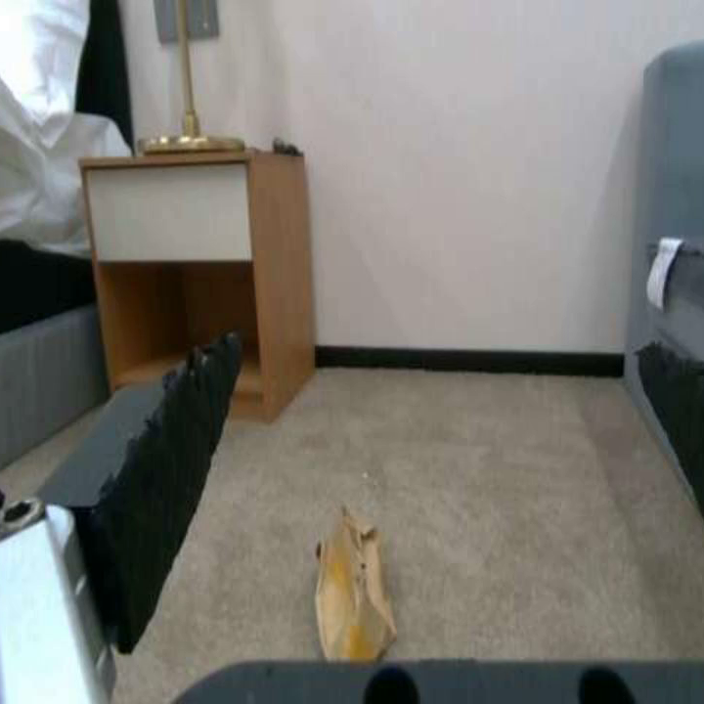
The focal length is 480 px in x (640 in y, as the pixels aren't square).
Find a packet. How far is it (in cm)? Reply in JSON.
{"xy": [355, 592], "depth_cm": 54.7}
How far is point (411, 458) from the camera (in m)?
0.93
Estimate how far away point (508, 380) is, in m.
1.24
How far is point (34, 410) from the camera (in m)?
0.97
